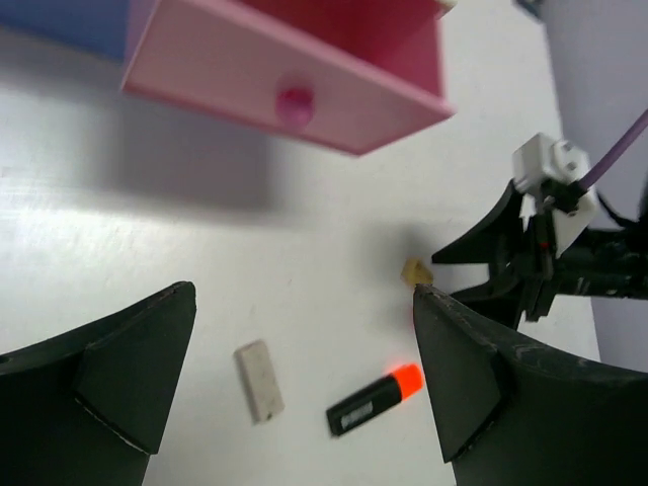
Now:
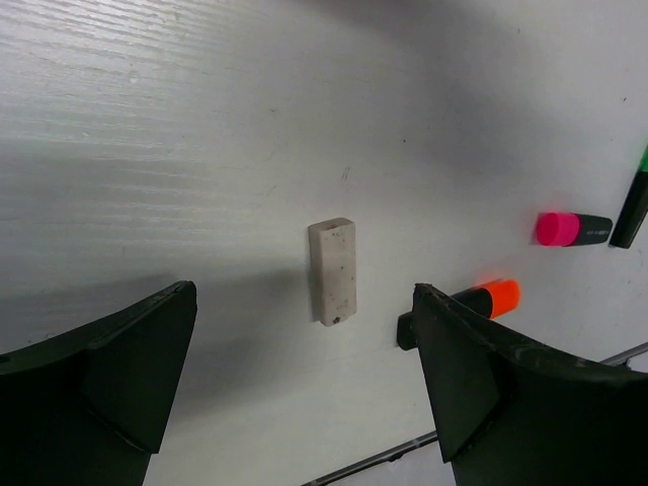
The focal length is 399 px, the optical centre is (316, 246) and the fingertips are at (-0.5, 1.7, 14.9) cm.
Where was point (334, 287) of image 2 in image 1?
[261, 390]
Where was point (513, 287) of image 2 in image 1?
[416, 369]
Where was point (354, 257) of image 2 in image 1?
[272, 367]
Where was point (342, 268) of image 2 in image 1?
[263, 374]
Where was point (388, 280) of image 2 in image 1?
[306, 381]
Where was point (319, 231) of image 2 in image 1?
[241, 352]
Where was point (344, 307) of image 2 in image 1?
[273, 404]
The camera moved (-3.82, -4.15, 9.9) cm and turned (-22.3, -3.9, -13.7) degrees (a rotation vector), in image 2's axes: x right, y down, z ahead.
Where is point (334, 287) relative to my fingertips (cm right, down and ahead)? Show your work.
In image 1: (261, 390)
Lens distortion: small
Corrected for the turn = (261, 390) rotated by (22.3, 3.9, 13.7) degrees = (278, 217)
Disparity in y = 217 - 287 = -70 px
Pixels from centre = 217 - 246 = -29 px
Depth = (focal length * move down - pixels from centre * move ahead) / disparity = (399 * (-4.15) - (-29) * 9.9) / (-70) = (-1655.85 - (-287.1)) / (-70) = -1368.75 / (-70) = 19.6 cm
Right of the camera = (x - centre x) * depth / focal length = (334 - 316) * 19.6 / 399 = 0.9 cm
Down from the camera = (y - centre y) * depth / focal length = (287 - 246) * 19.6 / 399 = 2.0 cm
Offset = (right, down, depth) - fingertips = (0.9, 2.0, 19.6) - (-0.5, 1.7, 14.9) = (1.4, 0.3, 4.7) cm
Between the fingers? no
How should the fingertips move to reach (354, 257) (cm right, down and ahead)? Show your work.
In image 1: (272, 367)
Lens distortion: small
Corrected for the turn = (272, 367) rotated by (22.3, 3.9, 13.7) degrees = (292, 199)
Disparity in x = 292 - 354 = -62 px
Pixels from centre = 292 - 316 = -24 px
Depth = (focal length * move right - pixels from centre * move ahead) / disparity = (399 * (-3.82) - (-24) * 9.9) / (-62) = (-1524.18 - (-237.6)) / (-62) = -1286.58 / (-62) = 20.8 cm
Right of the camera = (x - centre x) * depth / focal length = (354 - 316) * 20.8 / 399 = 2.0 cm
Down from the camera = (y - centre y) * depth / focal length = (257 - 246) * 20.8 / 399 = 0.6 cm
Offset = (right, down, depth) - fingertips = (2.0, 0.6, 20.8) - (-0.5, 1.7, 14.9) = (2.5, -1.1, 5.9) cm
Between the fingers? no
